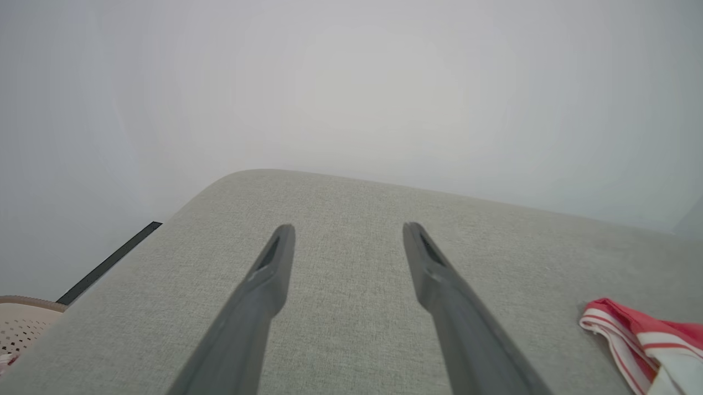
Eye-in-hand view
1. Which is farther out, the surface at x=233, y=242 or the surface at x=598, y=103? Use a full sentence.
Comparing how far the surface at x=233, y=242 and the surface at x=598, y=103 are from the camera, the farther is the surface at x=598, y=103.
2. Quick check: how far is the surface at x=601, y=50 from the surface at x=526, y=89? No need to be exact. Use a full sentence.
Between the surface at x=601, y=50 and the surface at x=526, y=89, the distance is 0.13 meters.
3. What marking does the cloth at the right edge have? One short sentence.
It has red stripes on its white parts.
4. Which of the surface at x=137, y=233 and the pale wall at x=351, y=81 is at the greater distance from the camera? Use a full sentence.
In this photo, of the surface at x=137, y=233 and the pale wall at x=351, y=81, the more distant one is the surface at x=137, y=233.
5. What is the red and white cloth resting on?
the grey fabric-like surface
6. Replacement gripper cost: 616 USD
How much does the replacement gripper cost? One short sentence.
The replacement gripper costs 616 USD.
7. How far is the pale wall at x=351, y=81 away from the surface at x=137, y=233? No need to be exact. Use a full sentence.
Going straight from the pale wall at x=351, y=81 to the surface at x=137, y=233 covers 0.73 meters.
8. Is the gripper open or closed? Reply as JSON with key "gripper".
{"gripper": "open"}
